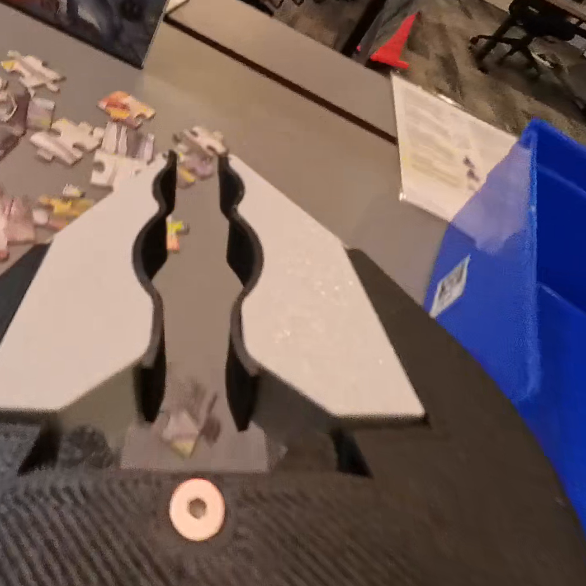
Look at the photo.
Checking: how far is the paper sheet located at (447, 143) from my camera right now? 530 mm
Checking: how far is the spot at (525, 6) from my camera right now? 3793 mm
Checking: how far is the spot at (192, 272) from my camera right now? 245 mm
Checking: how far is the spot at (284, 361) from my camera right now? 75 mm
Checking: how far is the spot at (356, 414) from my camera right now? 71 mm
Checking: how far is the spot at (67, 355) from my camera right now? 69 mm
